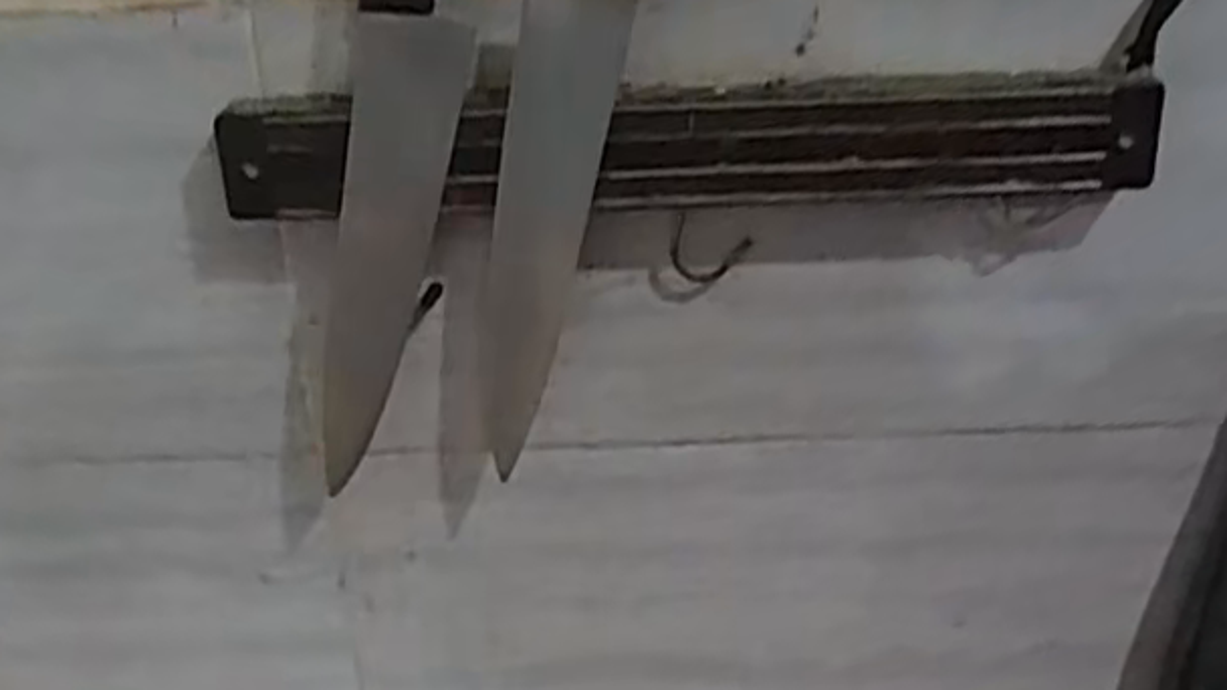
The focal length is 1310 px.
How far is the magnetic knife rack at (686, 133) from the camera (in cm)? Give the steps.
Opposite edges: (217, 158), (1162, 127)
Real size ≈ 34.1 cm
Apparent size = √((1162 − 217)² + (158 − 127)²) = 946 px
Depth = focal length × real size ÷ apparent size = 1310 × 34.1 ÷ 946 = 47.2 cm
